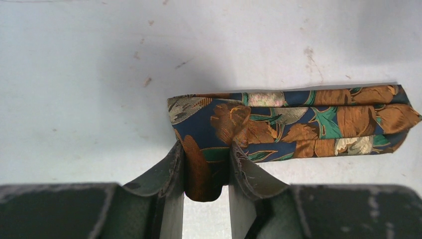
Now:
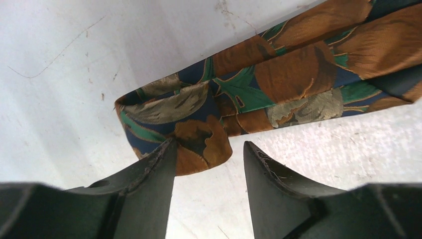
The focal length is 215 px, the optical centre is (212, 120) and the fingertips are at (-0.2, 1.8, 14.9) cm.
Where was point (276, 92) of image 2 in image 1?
[345, 130]
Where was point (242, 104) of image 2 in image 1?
[324, 133]
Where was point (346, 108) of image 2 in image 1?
[373, 149]
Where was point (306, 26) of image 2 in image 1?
[366, 94]
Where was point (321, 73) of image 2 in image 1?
[370, 124]
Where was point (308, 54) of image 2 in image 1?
[365, 111]
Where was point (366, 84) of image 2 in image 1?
[384, 137]
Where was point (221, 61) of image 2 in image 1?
[321, 97]
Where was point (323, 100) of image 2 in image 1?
[364, 141]
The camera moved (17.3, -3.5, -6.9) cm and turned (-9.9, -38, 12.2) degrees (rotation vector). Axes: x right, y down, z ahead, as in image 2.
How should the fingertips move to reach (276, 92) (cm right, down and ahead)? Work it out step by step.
Same point in image 1: (345, 130)
Lens distortion: small
Corrected for the turn = (345, 130) rotated by (9.9, 38, -12.2) degrees = (802, -27)
Disparity in x = 802 − 276 = 526 px
Pixels from centre = 802 − 212 = 590 px
Depth = (focal length × move right − pixels from centre × move ahead) / disparity = (215 × 17.3 − 590 × (-6.9)) / 526 = (3719.5 − (-4071)) / 526 = 7790.5 / 526 = 14.8 cm
Right of the camera = (x − centre x) × depth / focal length = (276 − 212) × 14.8 / 215 = 4.4 cm
Down from the camera = (y − centre y) × depth / focal length = (92 − 120) × 14.8 / 215 = -1.9 cm
From the fingertips = (right, down, depth) − fingertips = (4.4, -1.9, 14.8) − (-0.2, 1.8, 14.9) = (4.6, -3.7, -0.1) cm
Between the fingers? no
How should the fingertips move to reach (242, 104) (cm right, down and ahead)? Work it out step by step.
Same point in image 1: (324, 133)
Lens distortion: small
Corrected for the turn = (324, 133) rotated by (9.9, 38, -12.2) degrees = (687, 6)
Disparity in x = 687 − 242 = 445 px
Pixels from centre = 687 − 212 = 475 px
Depth = (focal length × move right − pixels from centre × move ahead) / disparity = (215 × 17.3 − 475 × (-6.9)) / 445 = (3719.5 − (-3277.5)) / 445 = 6997 / 445 = 15.7 cm
Right of the camera = (x − centre x) × depth / focal length = (242 − 212) × 15.7 / 215 = 2.2 cm
Down from the camera = (y − centre y) × depth / focal length = (104 − 120) × 15.7 / 215 = -1.2 cm
From the fingertips = (right, down, depth) − fingertips = (2.2, -1.2, 15.7) − (-0.2, 1.8, 14.9) = (2.4, -3.0, 0.8) cm
Between the fingers? no
